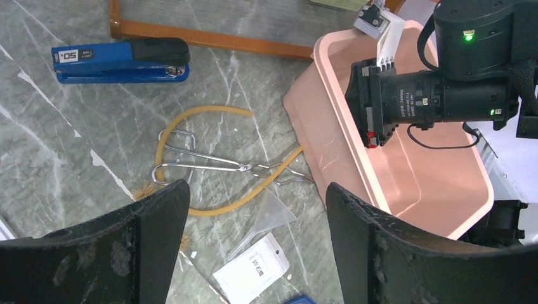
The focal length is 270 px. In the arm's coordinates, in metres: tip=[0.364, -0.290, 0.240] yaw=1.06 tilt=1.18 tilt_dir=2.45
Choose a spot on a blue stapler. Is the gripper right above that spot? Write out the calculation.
Blue stapler: at (144, 59)
Where the gripper would land: (191, 206)
Error right in the image ~ -0.074 m
Error up in the image ~ 0.161 m
Image right, in the arm's axes = (cos(yaw), sin(yaw)) = (cos(1.06), sin(1.06)) = (0.489, 0.872)
Image up, in the arm's axes = (-sin(yaw), cos(yaw)) = (-0.872, 0.489)
Move = error right * image right + error up * image up = -0.074 * (0.489, 0.872) + 0.161 * (-0.872, 0.489) = (-0.177, 0.014) m
New position = tip + move = (0.364, -0.290) + (-0.177, 0.014) = (0.187, -0.276) m
Distance to move = sqrt((-0.177)**2 + 0.014**2) = 0.178 m
Lined up (within 0.02 m)? 0.178 >= 0.02, so no
